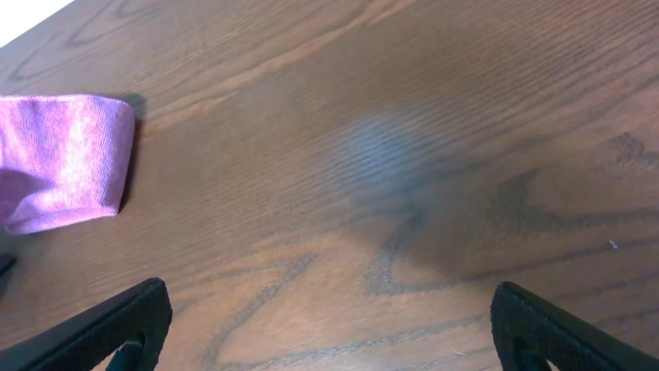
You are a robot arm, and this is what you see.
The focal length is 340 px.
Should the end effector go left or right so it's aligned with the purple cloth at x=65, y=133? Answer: left
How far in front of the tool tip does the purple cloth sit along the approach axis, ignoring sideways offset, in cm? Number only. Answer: 25.1
